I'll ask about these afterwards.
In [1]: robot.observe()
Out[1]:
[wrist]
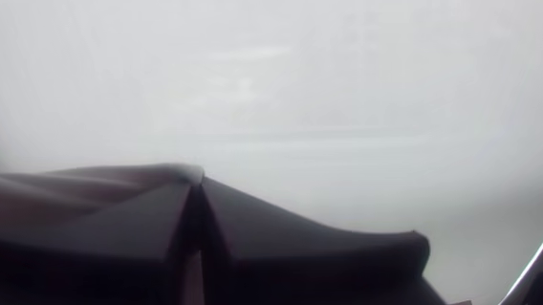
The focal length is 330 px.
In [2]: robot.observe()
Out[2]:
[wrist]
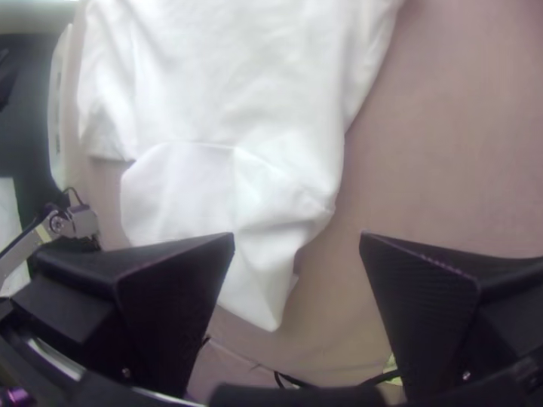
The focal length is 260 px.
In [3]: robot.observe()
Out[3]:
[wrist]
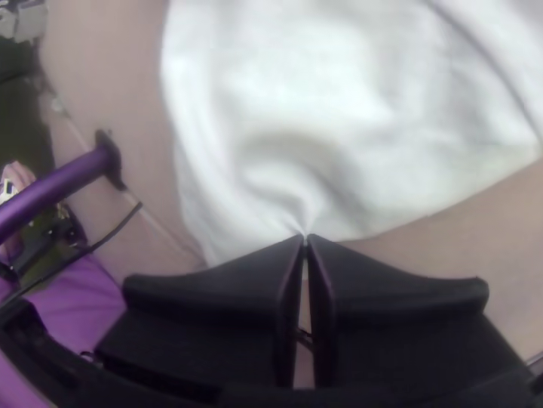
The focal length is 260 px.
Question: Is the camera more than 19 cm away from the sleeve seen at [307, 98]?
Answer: nope

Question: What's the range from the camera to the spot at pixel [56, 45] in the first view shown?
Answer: 39.5 cm

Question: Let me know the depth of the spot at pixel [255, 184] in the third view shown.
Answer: 14.2 cm

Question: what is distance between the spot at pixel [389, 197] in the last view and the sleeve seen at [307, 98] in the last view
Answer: 6.1 cm

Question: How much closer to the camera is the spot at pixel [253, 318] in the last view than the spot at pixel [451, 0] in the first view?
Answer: 32.9 cm

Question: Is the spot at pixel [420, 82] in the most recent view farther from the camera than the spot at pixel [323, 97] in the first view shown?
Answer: nope

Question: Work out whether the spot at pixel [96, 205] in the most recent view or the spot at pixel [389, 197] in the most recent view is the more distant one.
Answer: the spot at pixel [96, 205] in the most recent view

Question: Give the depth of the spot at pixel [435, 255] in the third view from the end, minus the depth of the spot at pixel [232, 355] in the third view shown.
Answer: 60.5 cm

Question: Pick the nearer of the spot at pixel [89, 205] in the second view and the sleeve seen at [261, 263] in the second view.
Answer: the sleeve seen at [261, 263] in the second view

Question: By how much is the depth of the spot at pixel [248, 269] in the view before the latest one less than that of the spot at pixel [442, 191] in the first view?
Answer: 35.0 cm

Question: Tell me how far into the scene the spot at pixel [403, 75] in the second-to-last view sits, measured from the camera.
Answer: 12.8 cm

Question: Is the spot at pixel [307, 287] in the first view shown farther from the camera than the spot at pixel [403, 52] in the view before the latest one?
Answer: nope

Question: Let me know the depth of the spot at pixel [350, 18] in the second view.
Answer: 13.1 cm

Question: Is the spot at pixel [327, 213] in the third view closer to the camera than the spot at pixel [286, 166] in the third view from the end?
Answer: yep

